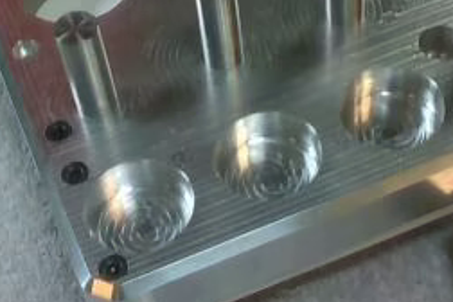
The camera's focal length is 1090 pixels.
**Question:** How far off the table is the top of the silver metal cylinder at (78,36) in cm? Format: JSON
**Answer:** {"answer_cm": 10.3}

